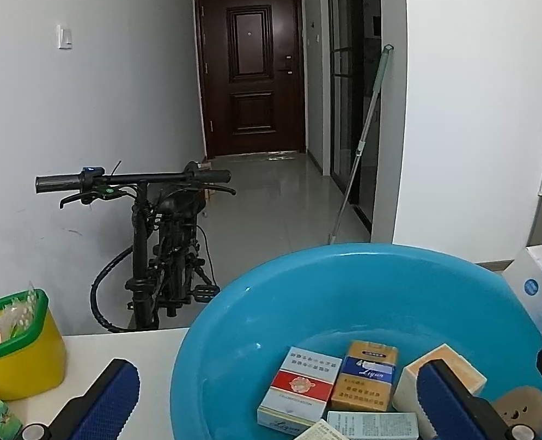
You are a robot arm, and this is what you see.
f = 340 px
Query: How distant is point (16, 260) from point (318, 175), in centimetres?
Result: From point (318, 175) to point (16, 260) it is 298.6 cm.
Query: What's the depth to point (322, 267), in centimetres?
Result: In camera coordinates, point (322, 267) has a depth of 35.4 cm.
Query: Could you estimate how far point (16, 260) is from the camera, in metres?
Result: The z-distance from the camera to point (16, 260) is 0.677 m.
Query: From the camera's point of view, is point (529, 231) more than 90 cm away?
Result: Yep
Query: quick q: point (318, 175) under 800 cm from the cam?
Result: Yep
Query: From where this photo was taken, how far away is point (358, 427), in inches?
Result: Relative to the camera, point (358, 427) sits at a depth of 9.0 in.
